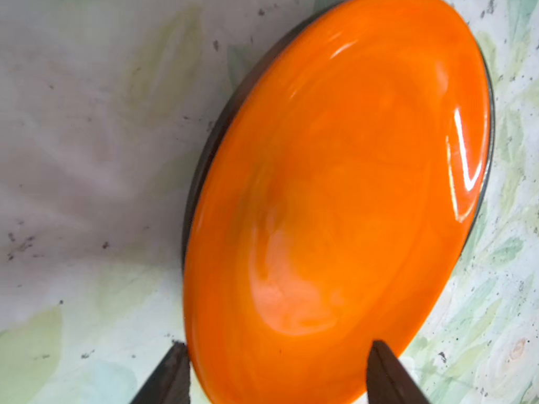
Would the tool's pointing direction hit within 0.04 metres of the orange plate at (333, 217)? (yes/no)
Answer: Yes
What is the remaining forward travel for the fingers to reach the orange plate? (in m) Number only.
Answer: 0.052
